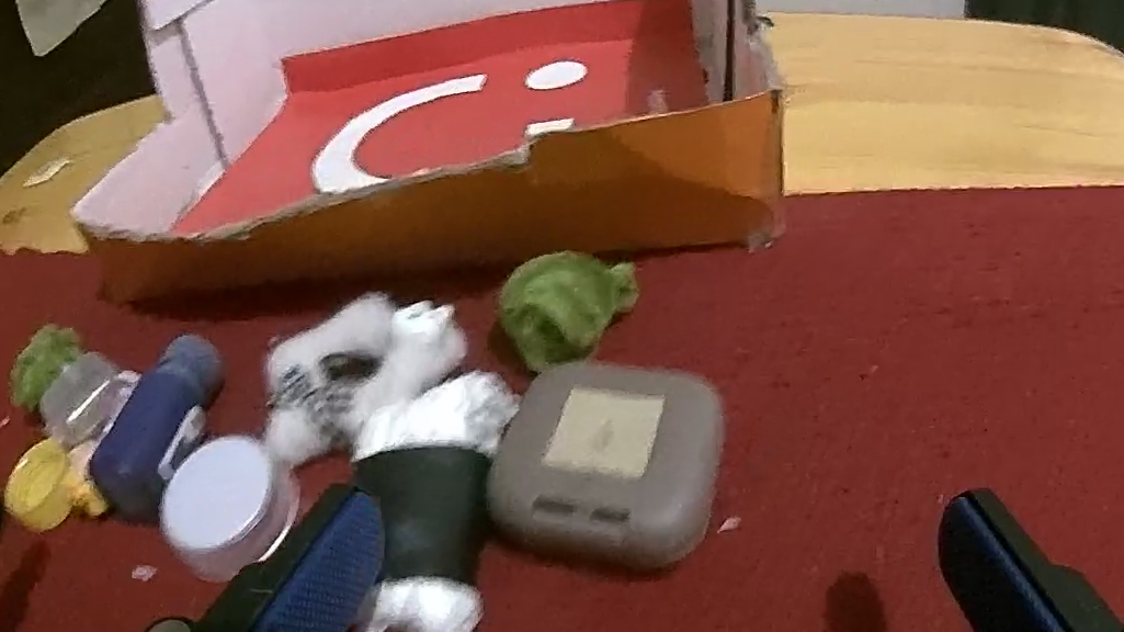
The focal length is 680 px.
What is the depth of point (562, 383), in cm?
15.5
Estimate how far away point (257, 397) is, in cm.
18.2
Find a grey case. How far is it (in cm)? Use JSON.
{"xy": [614, 462], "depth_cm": 13.8}
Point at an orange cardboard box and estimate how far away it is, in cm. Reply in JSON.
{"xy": [466, 237], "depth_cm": 20.3}
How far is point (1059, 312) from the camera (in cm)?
18.6
